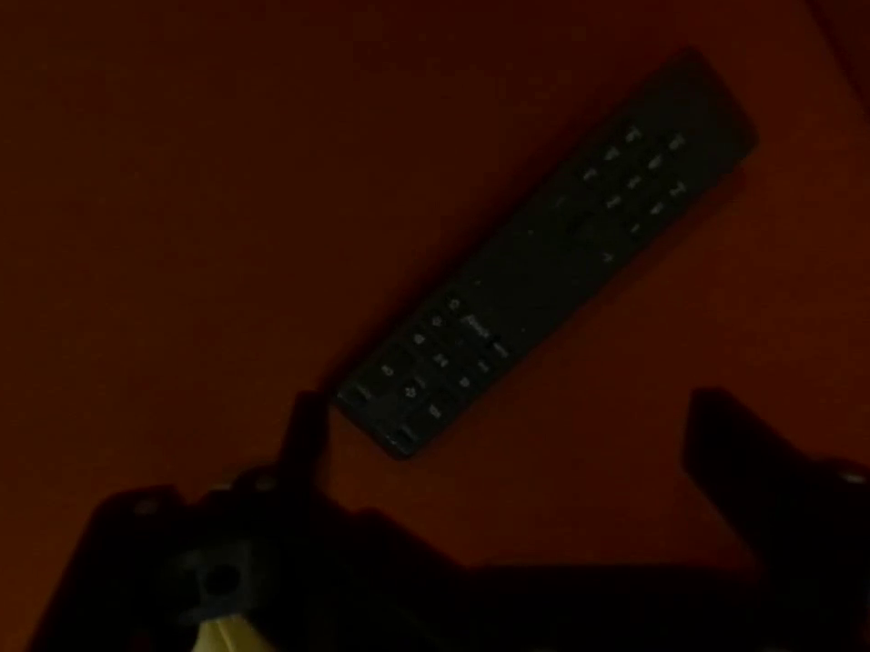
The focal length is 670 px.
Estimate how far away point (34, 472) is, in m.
0.286
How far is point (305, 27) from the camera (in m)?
0.255
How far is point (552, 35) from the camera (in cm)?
25.6
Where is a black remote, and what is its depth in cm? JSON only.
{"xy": [671, 141], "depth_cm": 24.3}
